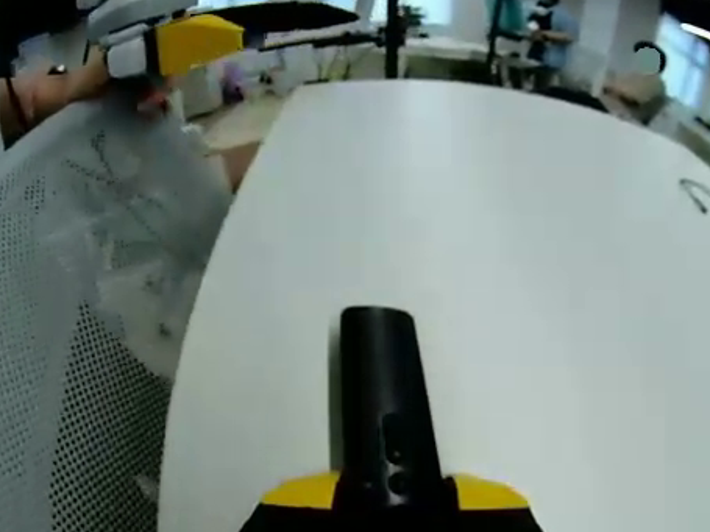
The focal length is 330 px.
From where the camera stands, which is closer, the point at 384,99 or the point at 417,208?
the point at 417,208

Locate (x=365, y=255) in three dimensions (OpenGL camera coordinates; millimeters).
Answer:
(7, 7, -211)

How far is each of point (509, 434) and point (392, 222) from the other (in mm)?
162

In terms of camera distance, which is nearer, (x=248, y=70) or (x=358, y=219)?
(x=358, y=219)

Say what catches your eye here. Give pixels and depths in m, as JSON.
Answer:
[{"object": "remote", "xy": [387, 453], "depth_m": 0.094}, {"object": "white table", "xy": [562, 320], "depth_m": 0.164}]

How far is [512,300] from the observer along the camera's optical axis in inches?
6.98

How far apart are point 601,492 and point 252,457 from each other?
16.1 cm

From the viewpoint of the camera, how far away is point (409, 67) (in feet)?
6.396

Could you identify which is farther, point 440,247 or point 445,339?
point 440,247

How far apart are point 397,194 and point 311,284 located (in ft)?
0.378

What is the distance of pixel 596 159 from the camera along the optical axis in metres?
0.355

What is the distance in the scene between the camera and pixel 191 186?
0.799 ft

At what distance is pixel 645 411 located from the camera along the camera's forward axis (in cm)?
11.4

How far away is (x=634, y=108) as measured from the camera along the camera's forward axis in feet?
4.317

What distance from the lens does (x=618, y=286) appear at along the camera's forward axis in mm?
182

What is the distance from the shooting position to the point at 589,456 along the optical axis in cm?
10.5

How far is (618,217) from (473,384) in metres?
0.253

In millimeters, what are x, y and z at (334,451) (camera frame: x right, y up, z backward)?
(-10, -77, -123)
